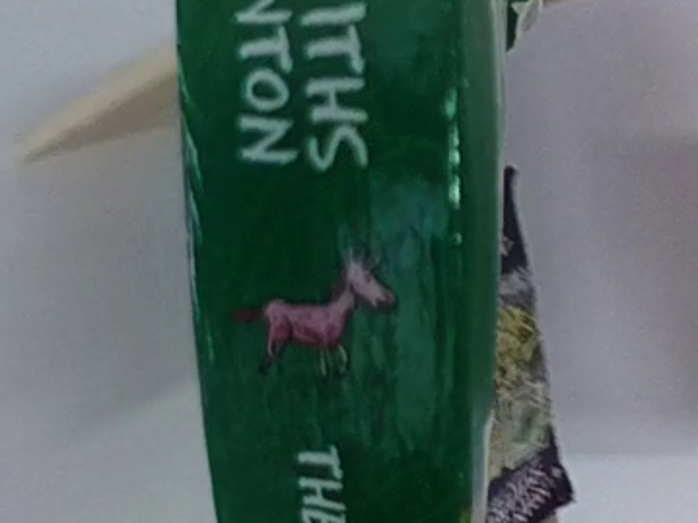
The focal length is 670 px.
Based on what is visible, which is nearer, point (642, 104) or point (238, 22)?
point (238, 22)

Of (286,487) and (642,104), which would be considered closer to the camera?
(286,487)

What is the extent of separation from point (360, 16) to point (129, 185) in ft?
1.464

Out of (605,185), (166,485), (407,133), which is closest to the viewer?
(407,133)

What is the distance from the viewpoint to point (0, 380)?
38.1 centimetres

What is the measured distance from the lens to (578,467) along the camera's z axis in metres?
0.634

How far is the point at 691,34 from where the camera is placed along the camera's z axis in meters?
0.448

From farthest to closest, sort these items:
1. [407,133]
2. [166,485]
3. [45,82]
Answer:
[166,485]
[45,82]
[407,133]

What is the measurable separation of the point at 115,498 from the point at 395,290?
17.46 inches

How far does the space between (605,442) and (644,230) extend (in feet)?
0.718

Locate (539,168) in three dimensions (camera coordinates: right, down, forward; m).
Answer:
(0.166, -0.082, 0.566)

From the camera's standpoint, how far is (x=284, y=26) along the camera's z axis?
53mm

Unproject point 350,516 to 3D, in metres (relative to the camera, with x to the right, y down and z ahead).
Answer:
(0.000, 0.024, 0.060)

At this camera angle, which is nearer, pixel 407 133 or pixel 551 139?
pixel 407 133

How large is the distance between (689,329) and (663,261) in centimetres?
6.5

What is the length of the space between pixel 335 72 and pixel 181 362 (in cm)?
46.0

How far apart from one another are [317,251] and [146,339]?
43.9 centimetres

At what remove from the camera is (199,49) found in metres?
0.056

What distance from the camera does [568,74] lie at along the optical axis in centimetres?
52.2

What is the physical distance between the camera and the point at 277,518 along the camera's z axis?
6.2cm

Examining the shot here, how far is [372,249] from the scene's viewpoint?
0.054 meters

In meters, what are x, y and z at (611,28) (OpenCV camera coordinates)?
(0.209, -0.188, 0.486)

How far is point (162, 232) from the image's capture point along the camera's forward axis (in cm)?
48.5
